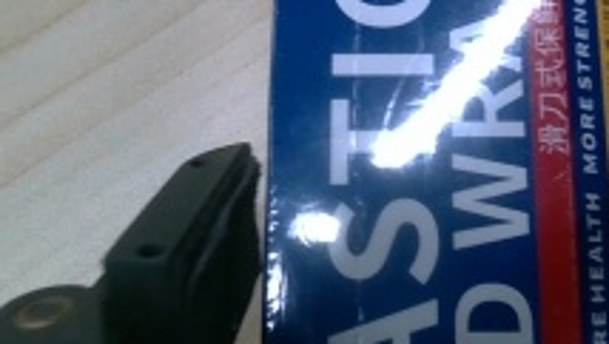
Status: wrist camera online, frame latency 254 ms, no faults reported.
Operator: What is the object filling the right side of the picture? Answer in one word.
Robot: Box
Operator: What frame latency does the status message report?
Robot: 254 ms
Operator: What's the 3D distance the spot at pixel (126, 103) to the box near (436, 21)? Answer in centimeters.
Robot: 7.7
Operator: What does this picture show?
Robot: A close-up of a shiny printed box lying on a pale wooden surface, with a dark gripper part at the lower left.
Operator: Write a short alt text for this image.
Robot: Glossy blue package with large white lettering beside a black gripper finger.
